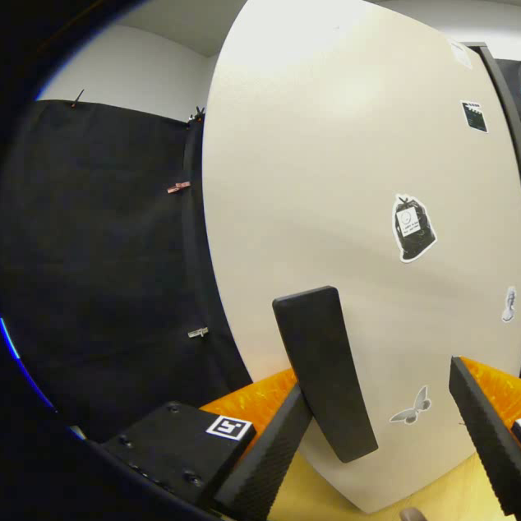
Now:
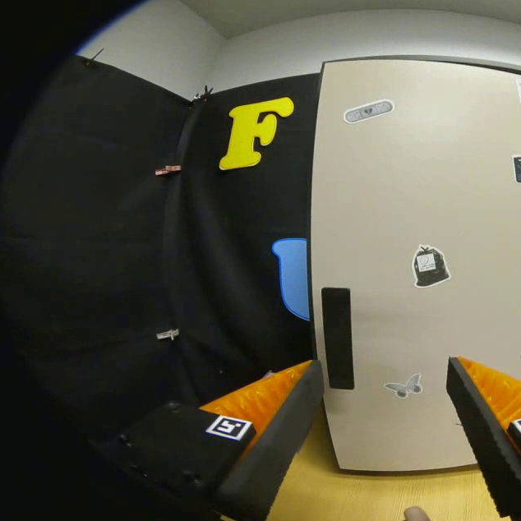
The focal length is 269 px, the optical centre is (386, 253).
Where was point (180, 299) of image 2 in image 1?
[206, 300]
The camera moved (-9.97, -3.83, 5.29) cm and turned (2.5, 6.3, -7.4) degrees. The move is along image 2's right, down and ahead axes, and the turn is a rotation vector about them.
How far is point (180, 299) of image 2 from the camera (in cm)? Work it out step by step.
Same point in image 1: (206, 300)
Lens distortion: too large to triangulate
Depth by eye ~ 74.7 cm
